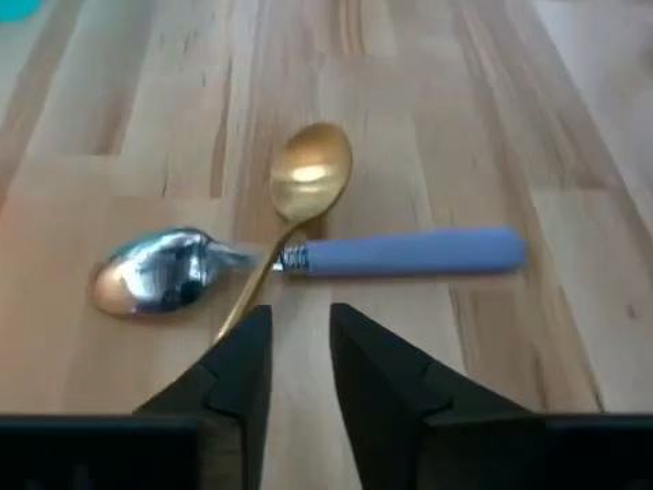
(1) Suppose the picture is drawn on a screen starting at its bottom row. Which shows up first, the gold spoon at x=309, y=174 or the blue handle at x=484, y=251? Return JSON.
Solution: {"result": "the blue handle"}
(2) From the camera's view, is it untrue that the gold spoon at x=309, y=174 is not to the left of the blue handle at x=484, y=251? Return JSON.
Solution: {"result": "yes"}
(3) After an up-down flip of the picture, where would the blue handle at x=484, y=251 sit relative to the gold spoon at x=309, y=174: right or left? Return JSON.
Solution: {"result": "right"}
